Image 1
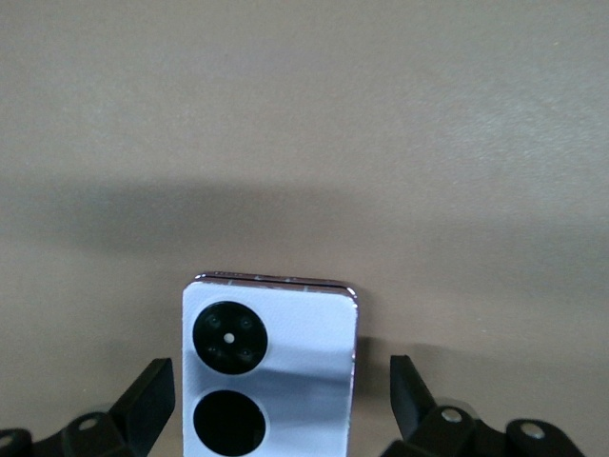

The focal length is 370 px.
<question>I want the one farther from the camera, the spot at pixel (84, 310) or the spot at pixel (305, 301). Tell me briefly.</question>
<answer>The spot at pixel (84, 310).</answer>
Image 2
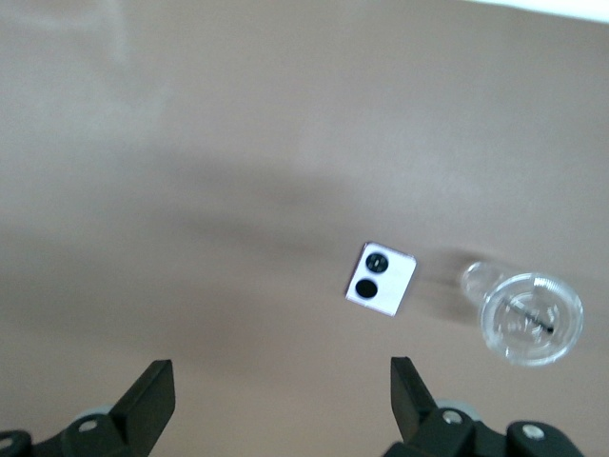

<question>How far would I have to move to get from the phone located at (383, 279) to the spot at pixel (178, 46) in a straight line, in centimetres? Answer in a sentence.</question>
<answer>They're about 43.6 centimeters apart.</answer>
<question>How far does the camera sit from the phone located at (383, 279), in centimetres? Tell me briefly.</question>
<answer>Depth: 52.2 centimeters.</answer>
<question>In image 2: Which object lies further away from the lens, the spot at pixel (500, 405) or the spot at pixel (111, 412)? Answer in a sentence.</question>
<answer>That would be the spot at pixel (500, 405).</answer>
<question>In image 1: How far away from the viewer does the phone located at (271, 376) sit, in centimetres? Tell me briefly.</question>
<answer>Depth: 14.7 centimeters.</answer>
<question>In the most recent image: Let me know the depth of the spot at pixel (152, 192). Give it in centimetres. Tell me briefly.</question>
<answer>55.0 centimeters, roughly.</answer>
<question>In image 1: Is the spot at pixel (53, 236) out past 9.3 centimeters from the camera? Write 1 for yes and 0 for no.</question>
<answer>1</answer>
